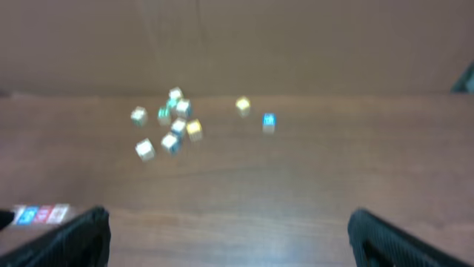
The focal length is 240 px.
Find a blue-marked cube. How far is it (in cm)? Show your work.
Location: (269, 116)
Edges: (269, 113), (269, 133)
Apparent span = 133 − 113 = 20 px
Physical span ≈ 4.9 cm
Depth = focal length × physical span ÷ apparent span = 240 × 4.9 ÷ 20 = 58.8 cm
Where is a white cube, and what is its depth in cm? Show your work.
Location: (138, 116)
Edges: (138, 107), (138, 125)
Apparent span = 125 − 107 = 18 px
Physical span ≈ 5.1 cm
Depth = focal length × physical span ÷ apparent span = 240 × 5.1 ÷ 18 = 68.0 cm
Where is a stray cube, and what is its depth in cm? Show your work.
Location: (145, 150)
Edges: (140, 141), (149, 158)
Apparent span = √((149 − 140)² + (158 − 141)²) = 19 px
Physical span ≈ 4.6 cm
Depth = focal length × physical span ÷ apparent span = 240 × 4.6 ÷ 19 = 58.1 cm
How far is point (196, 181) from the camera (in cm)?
53.1
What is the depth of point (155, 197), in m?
0.51
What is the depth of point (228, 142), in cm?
59.7
